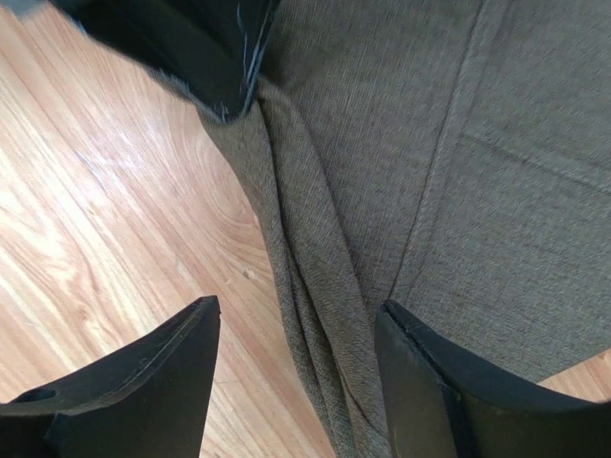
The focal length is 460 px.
Horizontally speaking, is the cloth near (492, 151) right of the tool tip?

yes

what's the forward distance to the cloth from the fingertips along the approach axis
No need to be exact.

about 9cm

